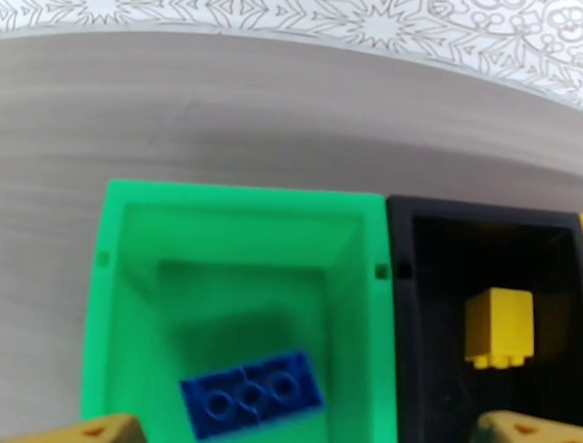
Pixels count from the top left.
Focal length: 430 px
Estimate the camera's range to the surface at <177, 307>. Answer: about 8.9 inches
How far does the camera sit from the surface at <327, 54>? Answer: about 12.3 inches
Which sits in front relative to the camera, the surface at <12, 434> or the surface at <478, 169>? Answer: the surface at <12, 434>
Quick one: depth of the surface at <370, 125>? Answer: about 11.5 inches
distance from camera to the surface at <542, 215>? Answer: about 7.5 inches
